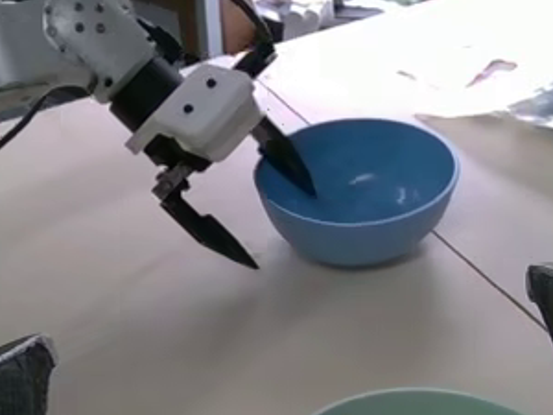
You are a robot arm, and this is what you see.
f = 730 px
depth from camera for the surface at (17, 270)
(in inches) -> It's about 18 inches away.
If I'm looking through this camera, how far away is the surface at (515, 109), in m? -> Maybe 0.58 meters.
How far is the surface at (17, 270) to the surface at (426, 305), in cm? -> My estimate is 26 centimeters.
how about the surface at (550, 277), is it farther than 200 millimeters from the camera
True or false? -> False.
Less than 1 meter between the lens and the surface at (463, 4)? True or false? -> True.
